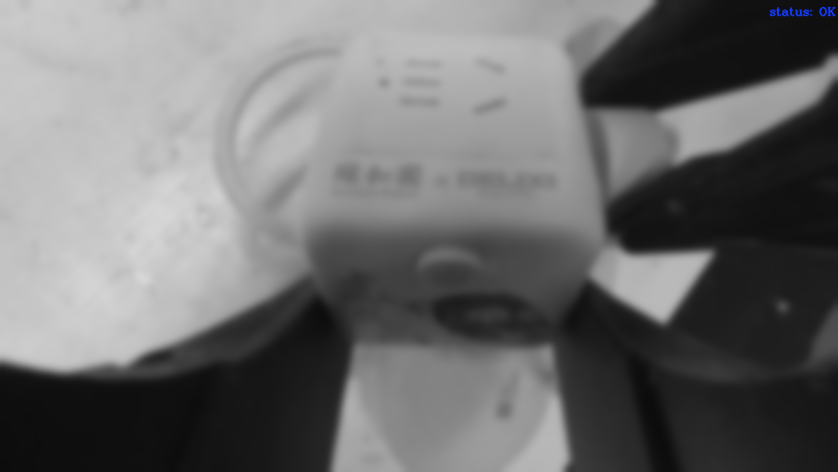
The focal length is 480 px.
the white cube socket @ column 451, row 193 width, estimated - 5 centimetres
